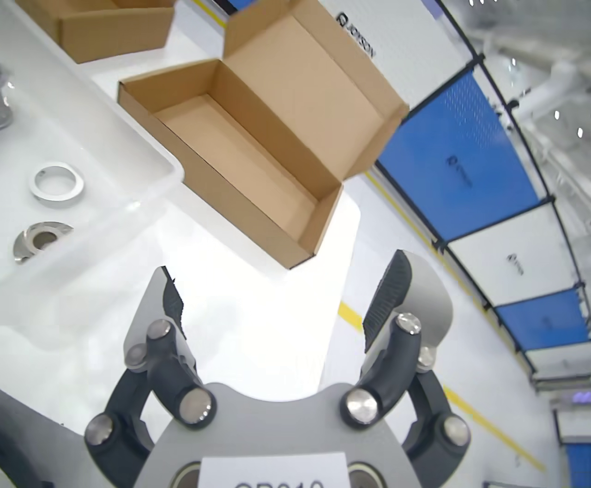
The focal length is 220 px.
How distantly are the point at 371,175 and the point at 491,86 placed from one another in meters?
1.05

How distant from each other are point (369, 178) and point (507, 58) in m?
3.40

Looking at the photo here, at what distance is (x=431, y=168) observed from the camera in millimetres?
1901

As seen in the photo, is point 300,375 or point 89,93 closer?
point 89,93

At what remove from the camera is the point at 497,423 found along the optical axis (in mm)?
1808

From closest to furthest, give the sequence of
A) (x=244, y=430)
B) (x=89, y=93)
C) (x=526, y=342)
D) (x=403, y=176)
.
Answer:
1. (x=244, y=430)
2. (x=89, y=93)
3. (x=403, y=176)
4. (x=526, y=342)

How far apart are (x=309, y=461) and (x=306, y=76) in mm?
511

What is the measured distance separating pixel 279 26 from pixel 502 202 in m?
2.42

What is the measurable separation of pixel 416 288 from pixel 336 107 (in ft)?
1.48

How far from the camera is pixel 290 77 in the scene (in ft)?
1.29

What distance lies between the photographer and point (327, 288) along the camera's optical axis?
386mm

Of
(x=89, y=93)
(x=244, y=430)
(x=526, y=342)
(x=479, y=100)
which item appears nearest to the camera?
(x=244, y=430)

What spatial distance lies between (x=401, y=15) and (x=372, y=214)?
1.32m

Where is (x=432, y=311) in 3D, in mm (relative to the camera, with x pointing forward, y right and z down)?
(80, 53, 26)

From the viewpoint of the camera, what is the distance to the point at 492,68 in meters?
2.87

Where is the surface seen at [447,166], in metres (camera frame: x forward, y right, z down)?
(1.834, 1.377, -0.658)

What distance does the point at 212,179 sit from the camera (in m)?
0.28

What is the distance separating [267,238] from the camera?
32.3cm

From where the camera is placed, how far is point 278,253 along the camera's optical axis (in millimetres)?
334

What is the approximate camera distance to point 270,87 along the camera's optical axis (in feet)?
1.26

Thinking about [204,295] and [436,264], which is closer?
[204,295]

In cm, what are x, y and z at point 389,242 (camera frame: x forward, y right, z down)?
(183.1, 83.8, 0.8)

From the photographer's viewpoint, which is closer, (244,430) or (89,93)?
(244,430)
